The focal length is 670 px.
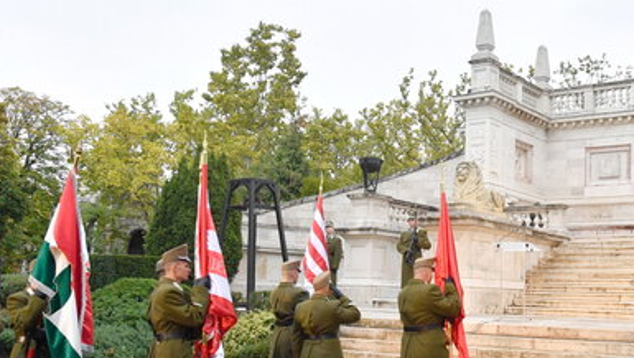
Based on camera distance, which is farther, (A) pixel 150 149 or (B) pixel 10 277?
(A) pixel 150 149

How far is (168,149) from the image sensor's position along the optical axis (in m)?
33.8

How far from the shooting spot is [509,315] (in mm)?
13486

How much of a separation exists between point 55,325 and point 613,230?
17.5 m

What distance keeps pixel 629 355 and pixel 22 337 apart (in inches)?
278

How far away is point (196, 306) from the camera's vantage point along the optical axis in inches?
255

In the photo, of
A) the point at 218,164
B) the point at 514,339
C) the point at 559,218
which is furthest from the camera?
the point at 218,164

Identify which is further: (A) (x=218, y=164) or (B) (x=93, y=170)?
(B) (x=93, y=170)

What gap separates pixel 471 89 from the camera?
24347 mm

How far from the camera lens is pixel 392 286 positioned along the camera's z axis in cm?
1757

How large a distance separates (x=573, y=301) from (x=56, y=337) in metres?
11.1

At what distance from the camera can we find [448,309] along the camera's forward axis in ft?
22.5

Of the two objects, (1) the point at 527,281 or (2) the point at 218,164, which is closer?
(1) the point at 527,281

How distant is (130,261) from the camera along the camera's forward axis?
856 inches

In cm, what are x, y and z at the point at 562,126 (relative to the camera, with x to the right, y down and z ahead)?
(956, -211, 2541)

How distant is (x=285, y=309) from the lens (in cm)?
868

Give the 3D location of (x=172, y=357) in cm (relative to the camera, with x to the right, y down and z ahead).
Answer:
(-130, 163, 635)

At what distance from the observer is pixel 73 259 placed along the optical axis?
707 centimetres

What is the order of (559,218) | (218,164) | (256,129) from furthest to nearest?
1. (256,129)
2. (218,164)
3. (559,218)

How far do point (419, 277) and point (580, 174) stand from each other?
19501 millimetres

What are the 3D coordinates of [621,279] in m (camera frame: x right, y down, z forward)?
(7.13, 2.33, 14.79)

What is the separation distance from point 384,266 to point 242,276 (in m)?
5.12

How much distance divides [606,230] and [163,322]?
1702cm
